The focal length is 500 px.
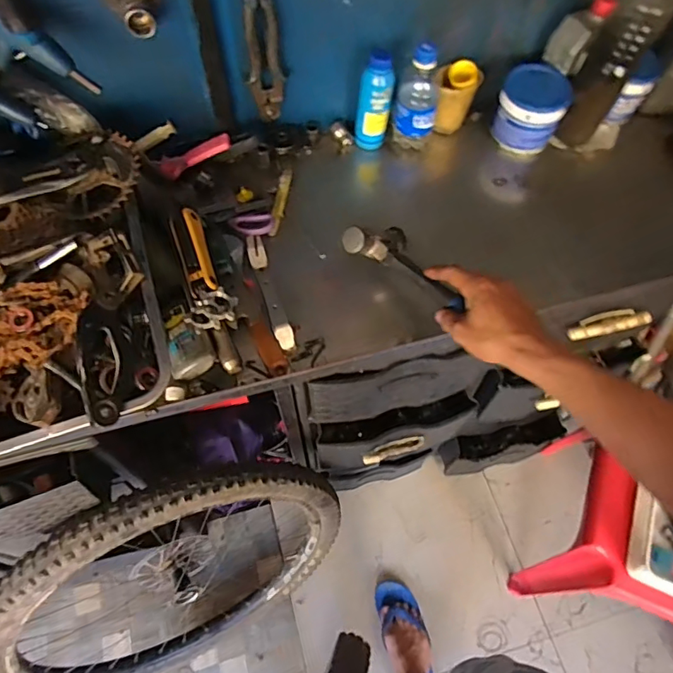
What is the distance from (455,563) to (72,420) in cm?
110.0

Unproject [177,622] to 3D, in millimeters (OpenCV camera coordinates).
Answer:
(-399, 718, 1255)

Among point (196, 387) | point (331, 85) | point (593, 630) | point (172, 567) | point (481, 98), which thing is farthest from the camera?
point (593, 630)

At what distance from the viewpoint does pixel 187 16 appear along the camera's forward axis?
633mm

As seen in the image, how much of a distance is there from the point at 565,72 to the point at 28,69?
76.2cm

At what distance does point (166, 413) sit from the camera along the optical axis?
0.60 meters

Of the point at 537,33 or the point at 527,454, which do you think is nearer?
the point at 537,33

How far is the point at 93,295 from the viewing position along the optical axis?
0.56m

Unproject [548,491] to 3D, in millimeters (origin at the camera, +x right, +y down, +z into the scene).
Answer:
(584, 426, 1372)

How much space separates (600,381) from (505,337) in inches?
3.66

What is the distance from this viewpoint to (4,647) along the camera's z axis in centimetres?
77.9

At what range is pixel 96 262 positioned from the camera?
600 mm

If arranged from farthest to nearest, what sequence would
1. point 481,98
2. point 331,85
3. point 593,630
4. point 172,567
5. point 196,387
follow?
1. point 593,630
2. point 172,567
3. point 481,98
4. point 331,85
5. point 196,387

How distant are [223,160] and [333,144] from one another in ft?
0.61

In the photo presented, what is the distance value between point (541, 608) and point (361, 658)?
2.128 ft

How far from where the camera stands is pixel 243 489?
31.94 inches

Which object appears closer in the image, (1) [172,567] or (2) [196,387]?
(2) [196,387]

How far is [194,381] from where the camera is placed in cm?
62.6

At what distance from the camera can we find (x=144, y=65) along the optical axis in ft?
2.23

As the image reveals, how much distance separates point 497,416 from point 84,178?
87.6 centimetres

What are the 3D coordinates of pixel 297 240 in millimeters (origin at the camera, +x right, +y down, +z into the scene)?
(-59, -143, 743)

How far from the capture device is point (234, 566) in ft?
4.12

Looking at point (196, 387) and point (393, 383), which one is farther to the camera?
point (393, 383)
